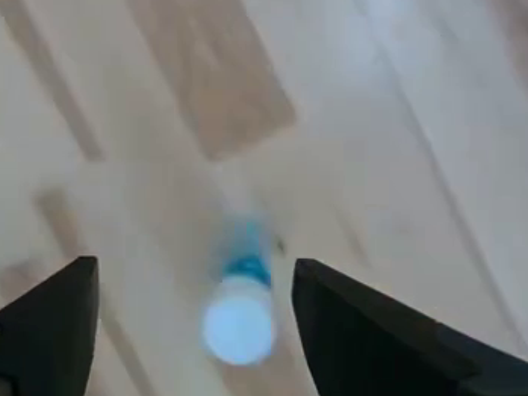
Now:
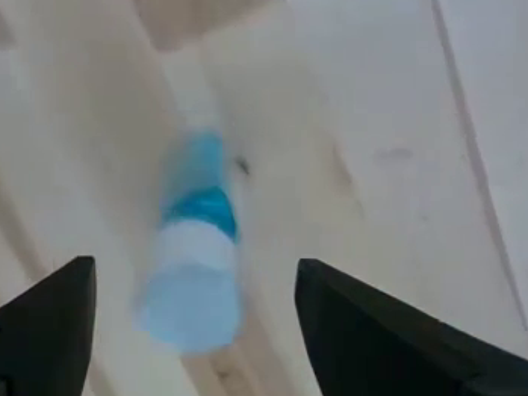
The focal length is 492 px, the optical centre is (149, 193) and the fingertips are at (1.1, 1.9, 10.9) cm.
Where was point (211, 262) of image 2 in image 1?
[251, 300]
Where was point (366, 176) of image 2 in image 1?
[376, 247]
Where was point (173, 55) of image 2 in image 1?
[221, 164]
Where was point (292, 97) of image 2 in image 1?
[313, 190]
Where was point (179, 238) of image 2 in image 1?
[228, 289]
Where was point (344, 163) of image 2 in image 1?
[358, 239]
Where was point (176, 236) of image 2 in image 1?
[225, 289]
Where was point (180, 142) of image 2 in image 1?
[229, 229]
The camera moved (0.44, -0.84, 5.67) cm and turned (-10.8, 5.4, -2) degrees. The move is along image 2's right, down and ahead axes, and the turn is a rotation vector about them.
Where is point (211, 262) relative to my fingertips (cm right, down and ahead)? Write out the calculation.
In image 1: (251, 300)
Lens distortion: small
With the camera's turn undone = (251, 300) rotated by (10.8, -5.4, 2) degrees = (199, 207)
Shift in y = 207 − 262 = -55 px
Pixels from centre = 207 − 193 = 14 px
Depth = (focal length × move down − pixels from centre × move ahead) ÷ shift = (492 × (-0.84) − 14 × 5.67) ÷ (-55) = (-413.28 − 79.38) ÷ (-55) = -492.66 ÷ (-55) = 9.0 cm
Right of the camera = (x − centre x) × depth ÷ focal length = (211 − 149) × 9.0 ÷ 492 = 1.1 cm
Down from the camera = (y − centre y) × depth ÷ focal length = (262 − 193) × 9.0 ÷ 492 = 1.3 cm
From the fingertips = (right, down, depth) − fingertips = (1.1, 1.3, 9.0) − (1.1, 1.9, 10.9) = (0.0, -0.6, -1.9) cm
Between the fingers? maybe
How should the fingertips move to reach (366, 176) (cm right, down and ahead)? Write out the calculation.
In image 1: (376, 247)
Lens distortion: small
With the camera's turn undone = (376, 247) rotated by (10.8, -5.4, 2) degrees = (321, 160)
Shift in x = 321 − 366 = -45 px
Pixels from centre = 321 − 149 = 172 px
Depth = (focal length × move right − pixels from centre × move ahead) ÷ shift = (492 × 0.44 − 172 × 5.67) ÷ (-45) = (216.48 − 975.24) ÷ (-45) = -758.76 ÷ (-45) = 16.9 cm
Right of the camera = (x − centre x) × depth ÷ focal length = (366 − 149) × 16.9 ÷ 492 = 7.5 cm
Down from the camera = (y − centre y) × depth ÷ focal length = (176 − 193) × 16.9 ÷ 492 = -0.6 cm
From the fingertips = (right, down, depth) − fingertips = (7.5, -0.6, 16.9) − (1.1, 1.9, 10.9) = (6.4, -2.5, 6.0) cm
Between the fingers? no
